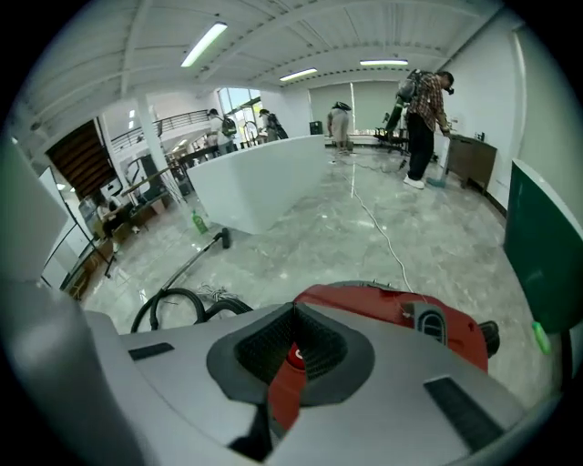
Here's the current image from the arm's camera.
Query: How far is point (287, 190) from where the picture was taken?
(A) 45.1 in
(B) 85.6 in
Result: A
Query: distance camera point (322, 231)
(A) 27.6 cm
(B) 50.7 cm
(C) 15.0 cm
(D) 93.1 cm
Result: D
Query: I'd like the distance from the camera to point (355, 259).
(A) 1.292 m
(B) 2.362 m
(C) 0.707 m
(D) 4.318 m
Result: C
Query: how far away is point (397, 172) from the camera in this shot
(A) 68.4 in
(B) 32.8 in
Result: A
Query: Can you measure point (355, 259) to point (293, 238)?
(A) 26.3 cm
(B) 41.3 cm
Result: B
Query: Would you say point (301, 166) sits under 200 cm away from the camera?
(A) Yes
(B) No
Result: A
